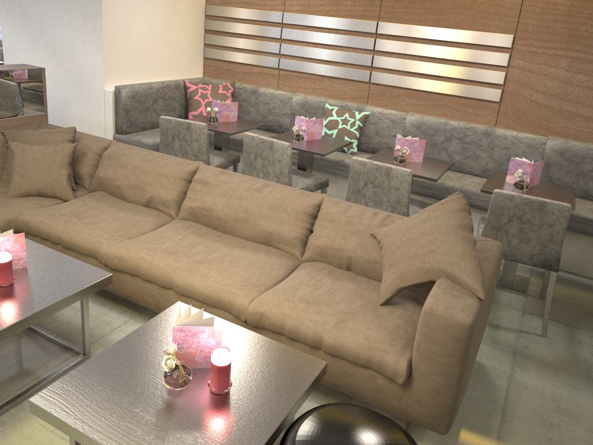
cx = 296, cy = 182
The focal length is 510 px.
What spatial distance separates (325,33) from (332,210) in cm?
245

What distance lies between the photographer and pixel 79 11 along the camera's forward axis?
4.06 meters

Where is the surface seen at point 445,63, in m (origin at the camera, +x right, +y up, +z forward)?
(1.19, 0.95, 4.09)

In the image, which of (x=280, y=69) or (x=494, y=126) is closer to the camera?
(x=494, y=126)

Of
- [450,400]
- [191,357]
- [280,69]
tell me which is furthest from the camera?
[280,69]

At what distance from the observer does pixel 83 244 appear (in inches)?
100

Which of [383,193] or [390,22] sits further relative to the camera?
[390,22]

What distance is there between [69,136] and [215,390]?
85.4 inches

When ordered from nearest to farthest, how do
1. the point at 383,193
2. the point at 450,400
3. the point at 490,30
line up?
the point at 450,400 → the point at 383,193 → the point at 490,30

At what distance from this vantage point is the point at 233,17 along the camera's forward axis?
4874mm

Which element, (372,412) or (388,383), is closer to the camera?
(372,412)

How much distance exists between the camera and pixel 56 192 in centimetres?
297

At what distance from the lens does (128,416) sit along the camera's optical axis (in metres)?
1.45

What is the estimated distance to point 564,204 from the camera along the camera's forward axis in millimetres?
2554

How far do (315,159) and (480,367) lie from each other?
2158mm

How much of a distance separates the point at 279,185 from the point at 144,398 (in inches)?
58.9

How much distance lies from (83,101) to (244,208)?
238 cm

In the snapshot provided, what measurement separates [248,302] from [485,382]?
3.88 ft

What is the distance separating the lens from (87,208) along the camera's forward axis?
9.40 ft

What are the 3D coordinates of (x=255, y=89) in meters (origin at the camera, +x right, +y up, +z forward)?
(-0.39, 0.86, 4.77)

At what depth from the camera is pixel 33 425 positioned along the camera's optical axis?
6.25 feet

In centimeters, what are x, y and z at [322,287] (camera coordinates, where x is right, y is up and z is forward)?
(12, -46, 226)

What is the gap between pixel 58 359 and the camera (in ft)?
7.40
